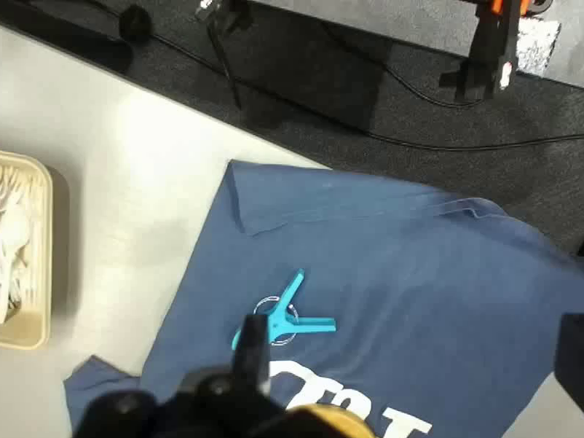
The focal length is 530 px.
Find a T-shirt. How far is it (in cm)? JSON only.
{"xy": [446, 286], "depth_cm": 61.3}
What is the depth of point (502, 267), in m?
0.602
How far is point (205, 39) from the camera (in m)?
1.292
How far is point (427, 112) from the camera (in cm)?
130.1
